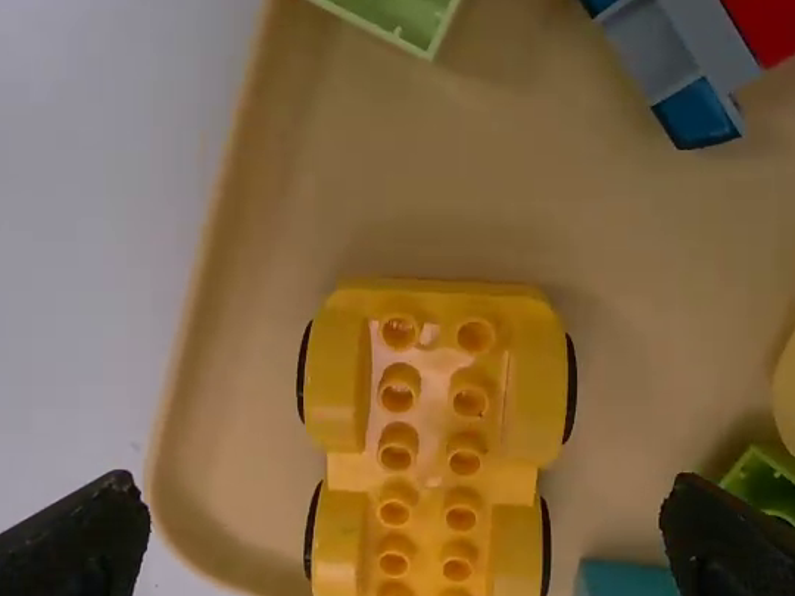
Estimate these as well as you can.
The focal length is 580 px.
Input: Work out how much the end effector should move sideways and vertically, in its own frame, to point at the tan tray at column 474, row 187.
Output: right: 18 mm; up: 35 mm
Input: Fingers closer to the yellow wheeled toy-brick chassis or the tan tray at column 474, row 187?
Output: the yellow wheeled toy-brick chassis
